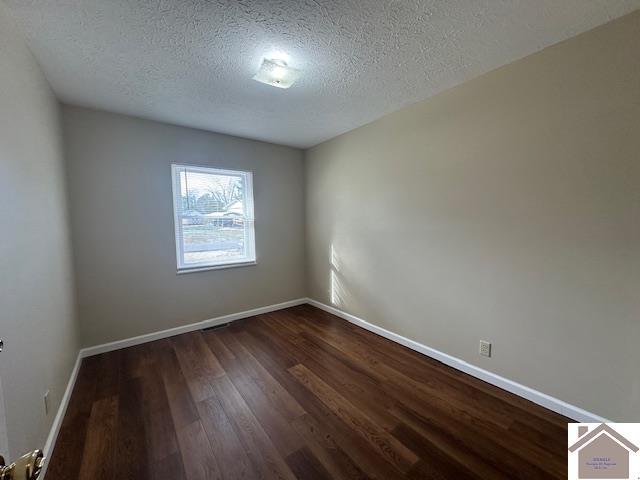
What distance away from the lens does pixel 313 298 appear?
13.2 ft

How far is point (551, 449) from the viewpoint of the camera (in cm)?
147

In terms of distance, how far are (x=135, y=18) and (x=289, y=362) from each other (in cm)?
269

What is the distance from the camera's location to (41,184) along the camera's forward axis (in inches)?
66.7

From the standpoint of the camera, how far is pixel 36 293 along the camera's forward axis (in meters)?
1.49

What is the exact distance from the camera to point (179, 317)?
3.02 metres

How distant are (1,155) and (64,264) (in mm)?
1256

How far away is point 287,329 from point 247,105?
8.21ft

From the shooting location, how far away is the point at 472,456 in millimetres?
1438

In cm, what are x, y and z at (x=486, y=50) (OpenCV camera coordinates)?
(112, -127, 171)

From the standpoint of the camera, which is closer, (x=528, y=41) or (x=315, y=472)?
(x=315, y=472)

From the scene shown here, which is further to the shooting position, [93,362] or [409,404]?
[93,362]

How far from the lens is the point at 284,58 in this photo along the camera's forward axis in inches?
70.2

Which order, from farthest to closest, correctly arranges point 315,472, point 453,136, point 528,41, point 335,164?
point 335,164 → point 453,136 → point 528,41 → point 315,472

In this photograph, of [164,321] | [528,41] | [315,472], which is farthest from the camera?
[164,321]

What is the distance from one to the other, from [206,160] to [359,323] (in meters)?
2.75

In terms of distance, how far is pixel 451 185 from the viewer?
2.24 metres

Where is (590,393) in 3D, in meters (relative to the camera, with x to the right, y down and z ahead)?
(1.72, 0.98, 1.62)

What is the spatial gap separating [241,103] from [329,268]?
2273mm

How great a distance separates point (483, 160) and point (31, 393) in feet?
10.6

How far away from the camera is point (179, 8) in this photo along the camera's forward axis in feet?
4.49

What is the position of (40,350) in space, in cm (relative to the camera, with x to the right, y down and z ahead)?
(-163, 64, 149)
